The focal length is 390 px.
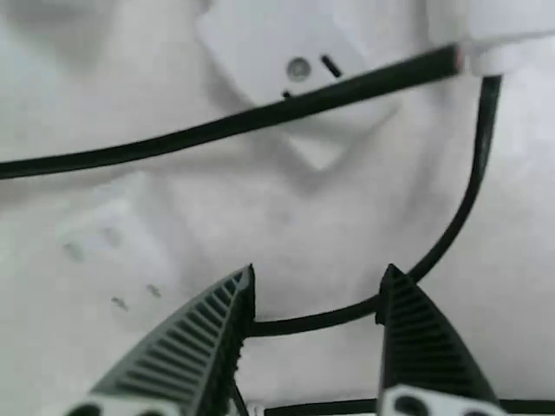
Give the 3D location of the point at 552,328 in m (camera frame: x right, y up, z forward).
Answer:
(0.102, -0.045, 0.141)

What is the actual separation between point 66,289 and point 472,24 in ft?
0.438

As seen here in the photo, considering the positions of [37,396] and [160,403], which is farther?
[37,396]

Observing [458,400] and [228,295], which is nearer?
[458,400]

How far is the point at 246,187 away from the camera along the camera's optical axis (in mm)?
110

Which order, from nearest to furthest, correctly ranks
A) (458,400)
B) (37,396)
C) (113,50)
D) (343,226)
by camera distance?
(458,400) < (113,50) < (343,226) < (37,396)

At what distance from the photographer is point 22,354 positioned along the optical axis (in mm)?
139

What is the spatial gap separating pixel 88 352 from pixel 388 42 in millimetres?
136

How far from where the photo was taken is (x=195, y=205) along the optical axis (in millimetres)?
112

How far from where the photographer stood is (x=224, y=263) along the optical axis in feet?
0.402

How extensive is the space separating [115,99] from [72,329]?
3.18 inches

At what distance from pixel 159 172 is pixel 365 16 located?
6.4 cm

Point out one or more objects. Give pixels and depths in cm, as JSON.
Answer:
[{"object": "white socket", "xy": [286, 51], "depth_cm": 8.5}]

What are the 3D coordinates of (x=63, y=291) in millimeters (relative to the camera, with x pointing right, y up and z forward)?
(-65, -28, 125)

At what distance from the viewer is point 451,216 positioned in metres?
0.117

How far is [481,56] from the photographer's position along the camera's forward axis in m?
0.093

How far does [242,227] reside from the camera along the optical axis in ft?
0.382

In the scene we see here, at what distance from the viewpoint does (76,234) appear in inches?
4.48
